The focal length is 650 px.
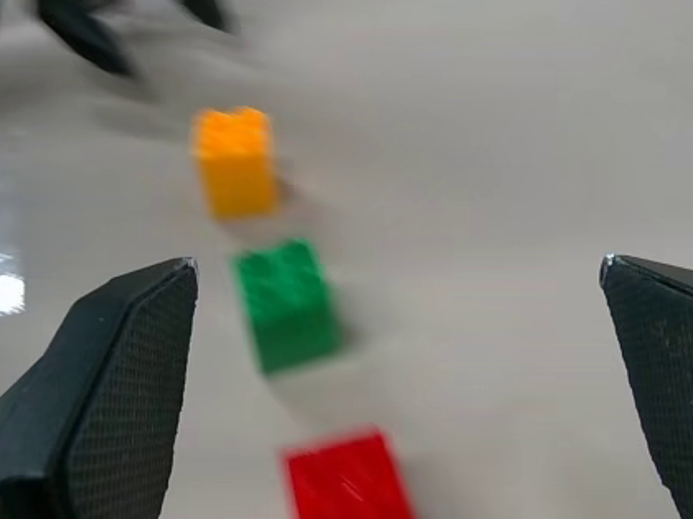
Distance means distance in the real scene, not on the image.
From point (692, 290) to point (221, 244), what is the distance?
231 millimetres

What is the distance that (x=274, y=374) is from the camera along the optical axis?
241 millimetres

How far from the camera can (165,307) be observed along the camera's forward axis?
0.284 ft

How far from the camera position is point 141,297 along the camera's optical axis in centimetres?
8.0

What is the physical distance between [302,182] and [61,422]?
259 millimetres

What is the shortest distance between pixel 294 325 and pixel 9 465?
175 mm

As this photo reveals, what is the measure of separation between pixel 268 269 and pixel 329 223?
0.06 meters

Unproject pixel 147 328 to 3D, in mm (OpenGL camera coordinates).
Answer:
(-24, -8, -79)

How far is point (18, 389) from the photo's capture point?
0.07 meters

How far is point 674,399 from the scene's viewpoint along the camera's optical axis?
0.08 m

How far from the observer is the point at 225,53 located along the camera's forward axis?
0.41 metres

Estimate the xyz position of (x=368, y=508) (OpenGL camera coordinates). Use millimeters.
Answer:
(6, -68, -184)

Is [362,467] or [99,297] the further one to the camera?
[362,467]

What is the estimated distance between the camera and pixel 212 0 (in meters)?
0.39

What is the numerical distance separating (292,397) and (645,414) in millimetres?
158

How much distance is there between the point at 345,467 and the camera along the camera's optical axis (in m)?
0.19

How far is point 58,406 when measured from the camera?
6.3 cm

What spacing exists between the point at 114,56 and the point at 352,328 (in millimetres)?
213

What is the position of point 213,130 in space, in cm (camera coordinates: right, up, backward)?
(-6.1, 5.9, -29.4)
